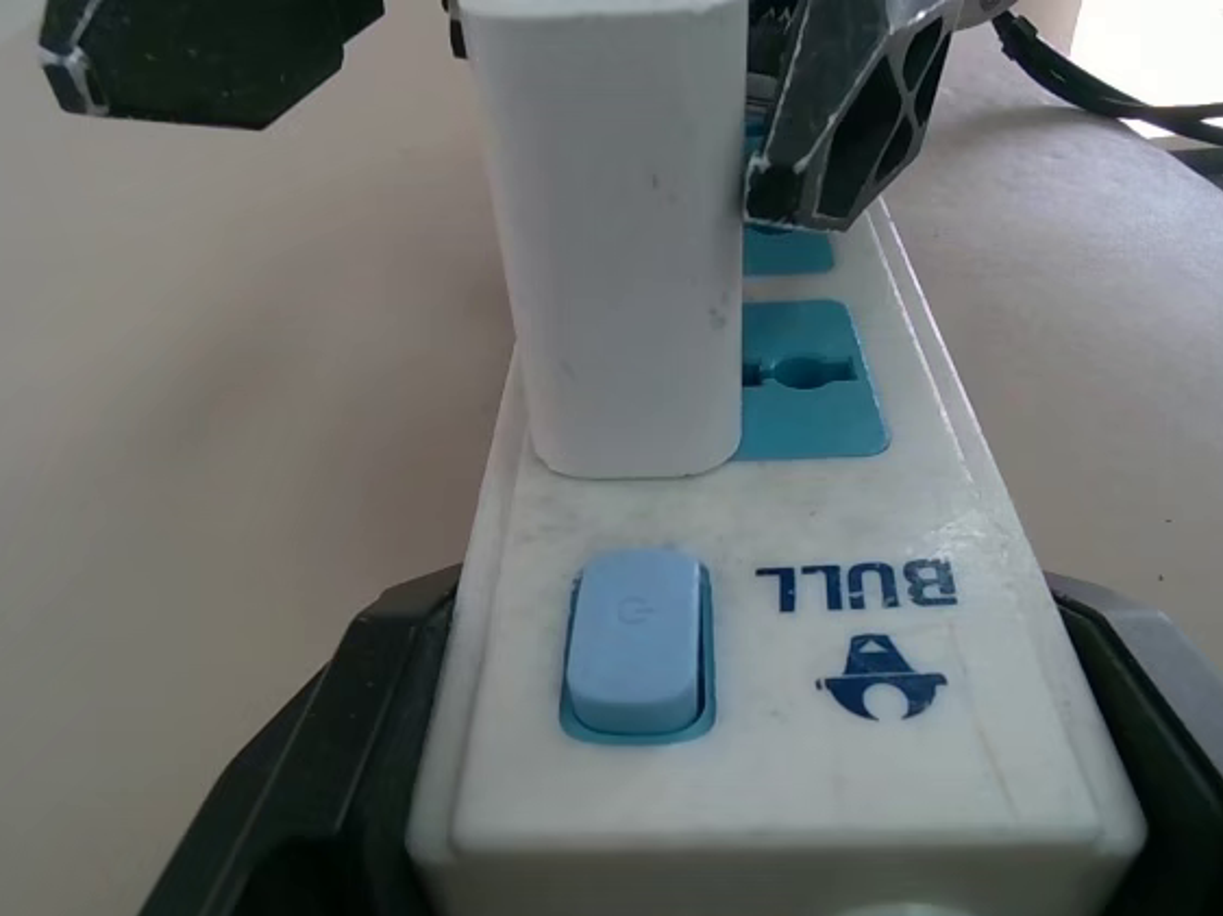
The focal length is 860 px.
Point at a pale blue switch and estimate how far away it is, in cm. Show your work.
Location: (636, 621)
Opposite edges: (571, 640), (700, 643)
Apparent size = sqrt((700 - 571)^2 + (643 - 640)^2) = 129 px
Actual size: about 1.1 cm
Depth = focal length * actual size / apparent size = 860 * 1.1 / 129 = 7.3 cm
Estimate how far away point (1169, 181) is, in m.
0.22
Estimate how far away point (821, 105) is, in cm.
7.3
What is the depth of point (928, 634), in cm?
7.3
